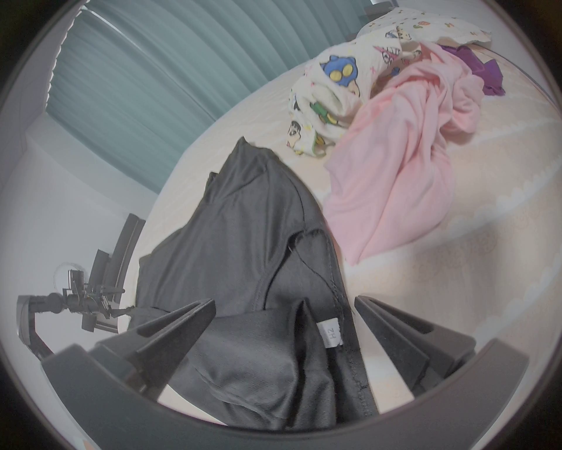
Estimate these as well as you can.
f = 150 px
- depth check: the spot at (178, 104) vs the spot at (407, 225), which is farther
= spot at (178, 104)
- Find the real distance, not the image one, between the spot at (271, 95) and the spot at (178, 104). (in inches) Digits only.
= 51.8
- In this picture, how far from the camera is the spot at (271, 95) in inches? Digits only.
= 18.3
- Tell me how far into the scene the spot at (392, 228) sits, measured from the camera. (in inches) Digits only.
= 3.2
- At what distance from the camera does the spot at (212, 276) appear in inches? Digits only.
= 7.1
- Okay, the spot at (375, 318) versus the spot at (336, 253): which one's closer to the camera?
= spot at (375, 318)
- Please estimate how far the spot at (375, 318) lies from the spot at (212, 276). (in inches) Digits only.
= 7.1
